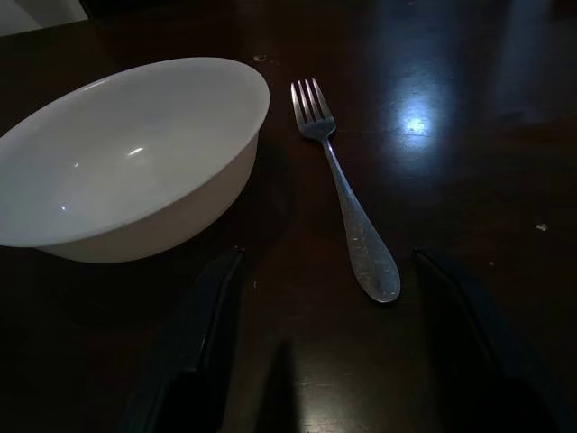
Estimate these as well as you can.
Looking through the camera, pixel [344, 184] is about 19.0 centimetres away.
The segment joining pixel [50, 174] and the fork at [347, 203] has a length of 16.6 centimetres.
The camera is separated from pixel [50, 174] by 20.4 centimetres.
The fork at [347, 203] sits 18.1 centimetres from the camera.
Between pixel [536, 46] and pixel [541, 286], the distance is 21.7 centimetres.
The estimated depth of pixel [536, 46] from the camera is 26.8 centimetres.
